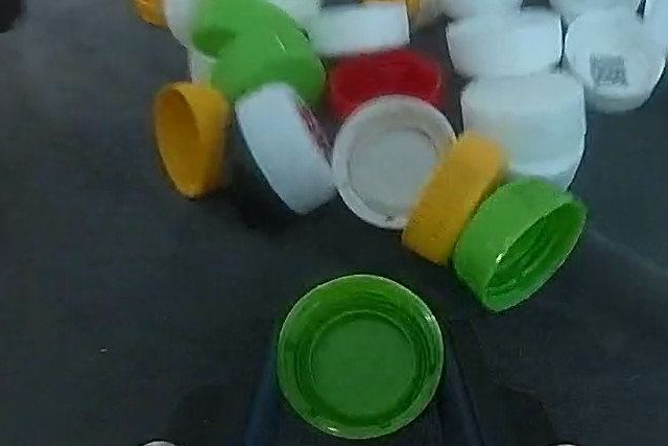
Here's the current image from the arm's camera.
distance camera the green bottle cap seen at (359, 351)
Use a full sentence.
The depth at the green bottle cap seen at (359, 351) is 11.4 centimetres.
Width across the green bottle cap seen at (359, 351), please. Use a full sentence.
The green bottle cap seen at (359, 351) is approximately 2.9 centimetres in width.
